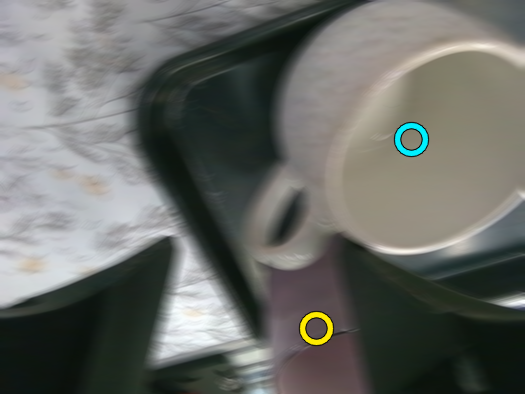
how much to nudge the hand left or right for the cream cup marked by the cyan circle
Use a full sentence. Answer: The TCP must translate sideways to align with the cream cup marked by the cyan circle, by 7.8 centimeters to the right.
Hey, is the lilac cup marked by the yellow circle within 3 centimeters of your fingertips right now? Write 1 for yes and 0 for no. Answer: 0
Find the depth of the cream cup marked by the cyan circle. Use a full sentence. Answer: The estimated depth of the cream cup marked by the cyan circle from the camera is 16.0 centimeters.
